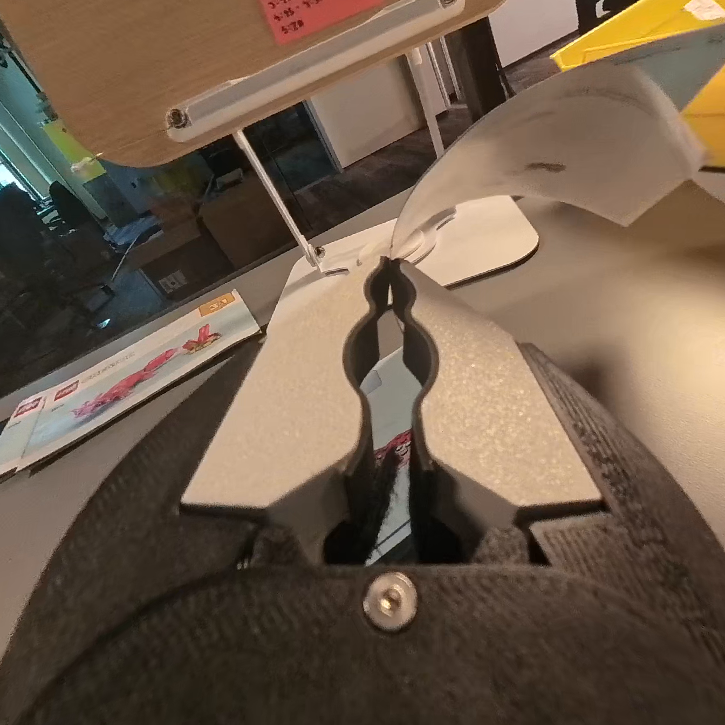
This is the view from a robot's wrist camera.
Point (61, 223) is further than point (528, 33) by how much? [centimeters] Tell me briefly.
About 62.3 centimetres.
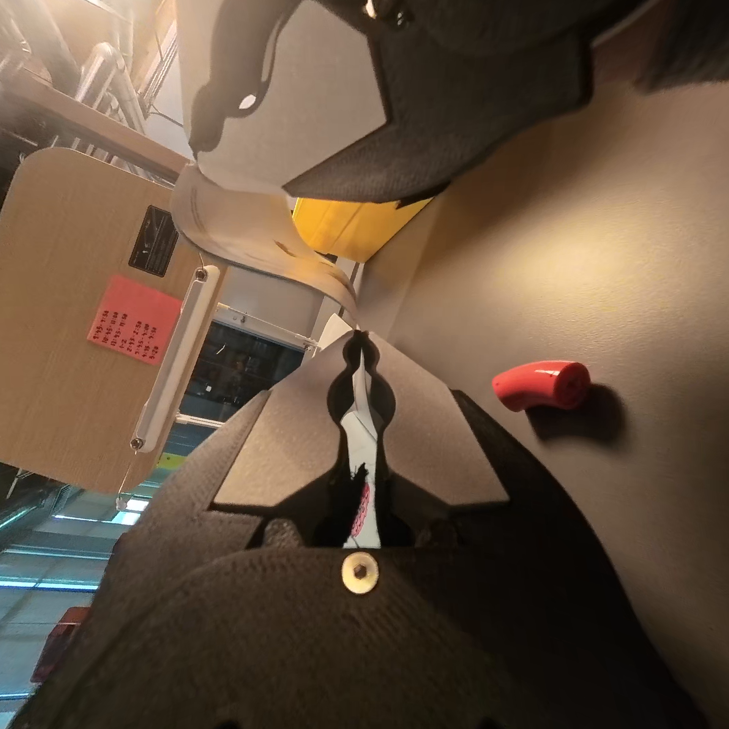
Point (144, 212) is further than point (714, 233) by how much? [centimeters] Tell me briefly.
About 24.8 centimetres.
